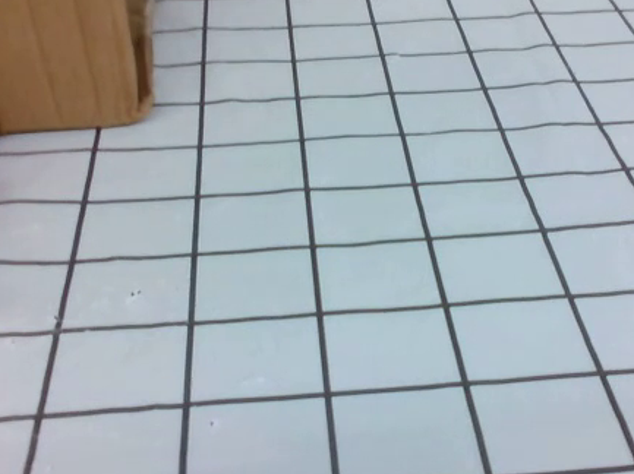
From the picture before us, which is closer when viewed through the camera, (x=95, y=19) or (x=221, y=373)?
(x=221, y=373)

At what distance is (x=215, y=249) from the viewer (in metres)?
0.37

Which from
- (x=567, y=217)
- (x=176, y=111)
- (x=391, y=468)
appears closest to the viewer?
(x=391, y=468)

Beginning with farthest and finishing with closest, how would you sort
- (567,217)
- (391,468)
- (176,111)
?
1. (176,111)
2. (567,217)
3. (391,468)

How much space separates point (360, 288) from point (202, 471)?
4.00 inches

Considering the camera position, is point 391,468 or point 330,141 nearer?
point 391,468

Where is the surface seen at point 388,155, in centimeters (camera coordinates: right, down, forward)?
(3.4, -3.9, 42.3)

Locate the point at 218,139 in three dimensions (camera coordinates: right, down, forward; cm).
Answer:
(-4.7, -4.6, 43.2)

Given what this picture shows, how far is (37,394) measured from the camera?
0.31 metres

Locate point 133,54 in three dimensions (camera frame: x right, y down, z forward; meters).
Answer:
(-0.084, -0.083, 0.420)

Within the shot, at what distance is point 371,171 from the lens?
0.41m

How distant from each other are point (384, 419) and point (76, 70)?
0.22m

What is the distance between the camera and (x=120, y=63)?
1.355 feet

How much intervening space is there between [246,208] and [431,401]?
0.427 ft

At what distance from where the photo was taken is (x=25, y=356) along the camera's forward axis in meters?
0.33

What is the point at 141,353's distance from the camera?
0.33 metres

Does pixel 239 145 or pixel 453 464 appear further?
pixel 239 145

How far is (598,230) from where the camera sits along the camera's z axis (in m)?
0.38

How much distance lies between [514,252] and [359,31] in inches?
7.80

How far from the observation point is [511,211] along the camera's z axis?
0.39 metres

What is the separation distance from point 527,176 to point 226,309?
15.8 cm

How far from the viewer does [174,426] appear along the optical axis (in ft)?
0.99

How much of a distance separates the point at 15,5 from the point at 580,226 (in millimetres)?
255
